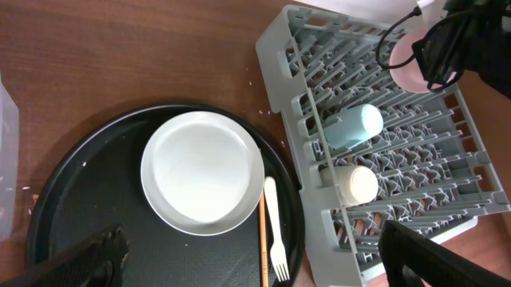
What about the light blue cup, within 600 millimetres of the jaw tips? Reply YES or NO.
YES.
